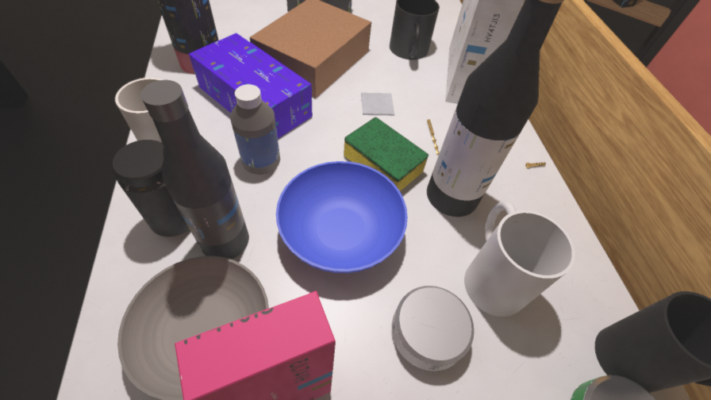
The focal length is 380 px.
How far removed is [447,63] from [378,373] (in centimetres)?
57.6

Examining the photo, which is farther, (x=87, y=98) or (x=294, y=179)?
(x=87, y=98)

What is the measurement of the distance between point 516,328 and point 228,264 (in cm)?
34.0

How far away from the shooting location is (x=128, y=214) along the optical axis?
1.613 feet

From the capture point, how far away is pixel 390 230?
48.4cm

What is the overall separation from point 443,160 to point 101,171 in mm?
1451

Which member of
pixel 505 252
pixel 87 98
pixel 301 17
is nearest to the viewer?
pixel 505 252

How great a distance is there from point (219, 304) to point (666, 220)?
1.826ft

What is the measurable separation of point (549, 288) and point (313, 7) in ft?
2.00

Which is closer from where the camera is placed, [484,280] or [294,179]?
[484,280]

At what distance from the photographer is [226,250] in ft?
1.46

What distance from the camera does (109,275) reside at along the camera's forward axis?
44.3cm

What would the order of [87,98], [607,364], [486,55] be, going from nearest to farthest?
[607,364] < [486,55] < [87,98]

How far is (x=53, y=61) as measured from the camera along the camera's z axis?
5.880 feet

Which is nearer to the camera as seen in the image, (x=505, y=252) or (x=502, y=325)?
(x=505, y=252)

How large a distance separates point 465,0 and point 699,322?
56.8 cm

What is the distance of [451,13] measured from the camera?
0.84m

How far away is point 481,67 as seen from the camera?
1.246 feet

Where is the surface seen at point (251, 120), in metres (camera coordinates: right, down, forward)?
(-0.128, -0.099, 0.470)

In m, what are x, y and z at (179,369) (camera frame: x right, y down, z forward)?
(-0.101, 0.098, 0.219)

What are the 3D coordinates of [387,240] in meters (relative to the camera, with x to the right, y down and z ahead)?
(0.040, 0.050, 0.476)

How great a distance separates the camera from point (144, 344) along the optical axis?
389mm

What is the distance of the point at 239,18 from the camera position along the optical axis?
773 millimetres
